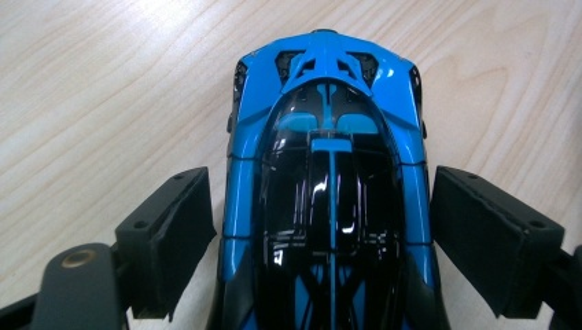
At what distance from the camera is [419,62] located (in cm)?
13.9

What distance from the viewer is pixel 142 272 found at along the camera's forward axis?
6.1 centimetres

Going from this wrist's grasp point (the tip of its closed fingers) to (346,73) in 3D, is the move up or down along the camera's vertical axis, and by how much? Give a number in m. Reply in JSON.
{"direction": "up", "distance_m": 0.034}

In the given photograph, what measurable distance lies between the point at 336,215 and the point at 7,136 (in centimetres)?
14.4

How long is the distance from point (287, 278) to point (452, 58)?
12.9 centimetres

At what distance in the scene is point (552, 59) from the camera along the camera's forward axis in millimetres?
139

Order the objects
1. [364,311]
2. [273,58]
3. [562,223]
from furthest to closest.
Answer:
1. [562,223]
2. [273,58]
3. [364,311]

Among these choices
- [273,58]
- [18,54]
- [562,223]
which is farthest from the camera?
[18,54]

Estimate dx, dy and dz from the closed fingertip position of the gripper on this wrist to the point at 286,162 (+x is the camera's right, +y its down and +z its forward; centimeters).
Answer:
(-1.1, -0.8, -3.6)

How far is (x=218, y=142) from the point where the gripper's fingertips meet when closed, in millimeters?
45

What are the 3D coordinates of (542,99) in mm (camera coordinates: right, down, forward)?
(112, -29, 131)

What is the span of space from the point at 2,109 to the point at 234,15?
11.2cm

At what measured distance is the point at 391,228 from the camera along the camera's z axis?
0.07 m

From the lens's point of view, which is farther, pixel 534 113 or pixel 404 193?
pixel 534 113

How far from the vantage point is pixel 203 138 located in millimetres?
126

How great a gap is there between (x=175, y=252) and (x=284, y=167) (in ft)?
0.11

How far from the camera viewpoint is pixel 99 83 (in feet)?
0.45

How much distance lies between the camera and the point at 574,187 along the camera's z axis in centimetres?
11.7

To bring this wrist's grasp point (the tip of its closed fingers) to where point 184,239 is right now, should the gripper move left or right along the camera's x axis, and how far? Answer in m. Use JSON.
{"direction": "left", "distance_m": 0.036}

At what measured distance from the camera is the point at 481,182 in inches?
3.05

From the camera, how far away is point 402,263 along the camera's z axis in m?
0.07

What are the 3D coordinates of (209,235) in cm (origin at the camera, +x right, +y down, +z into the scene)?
(-2.5, 2.1, 9.0)

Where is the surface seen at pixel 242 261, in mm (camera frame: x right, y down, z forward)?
(-12, 24, 73)

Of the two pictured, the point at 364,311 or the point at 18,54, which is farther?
the point at 18,54

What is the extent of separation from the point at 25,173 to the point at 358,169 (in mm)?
133

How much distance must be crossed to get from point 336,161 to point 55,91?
0.14 metres
